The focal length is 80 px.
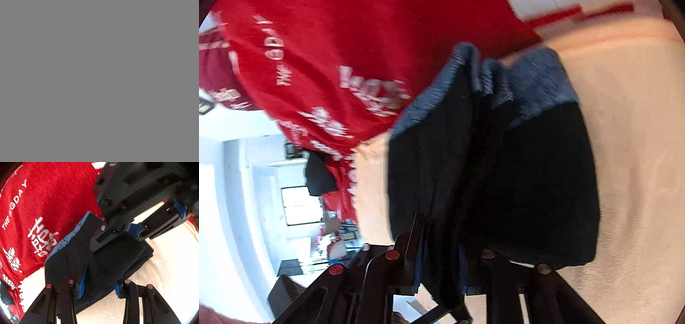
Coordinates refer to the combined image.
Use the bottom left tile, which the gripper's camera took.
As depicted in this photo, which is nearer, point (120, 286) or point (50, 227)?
point (120, 286)

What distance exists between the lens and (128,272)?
0.14m

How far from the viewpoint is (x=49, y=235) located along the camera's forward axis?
22.9cm

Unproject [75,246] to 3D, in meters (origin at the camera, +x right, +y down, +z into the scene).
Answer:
(-0.059, -0.002, 0.177)

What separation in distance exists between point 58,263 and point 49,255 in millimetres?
68

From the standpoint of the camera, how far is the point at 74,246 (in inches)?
6.95

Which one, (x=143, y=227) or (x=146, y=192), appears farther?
(x=143, y=227)

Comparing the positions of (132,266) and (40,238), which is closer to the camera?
(132,266)

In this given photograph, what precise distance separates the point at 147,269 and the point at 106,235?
142 millimetres

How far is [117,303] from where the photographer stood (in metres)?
0.14

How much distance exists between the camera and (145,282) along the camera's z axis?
0.14 metres

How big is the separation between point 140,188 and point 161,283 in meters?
0.19

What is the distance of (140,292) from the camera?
62 millimetres

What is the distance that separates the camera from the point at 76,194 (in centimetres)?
17.3

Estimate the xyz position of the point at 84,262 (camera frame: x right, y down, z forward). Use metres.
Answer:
(-0.030, 0.030, 0.141)

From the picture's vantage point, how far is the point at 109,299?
0.15 m

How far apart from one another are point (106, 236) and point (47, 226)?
22.9 cm
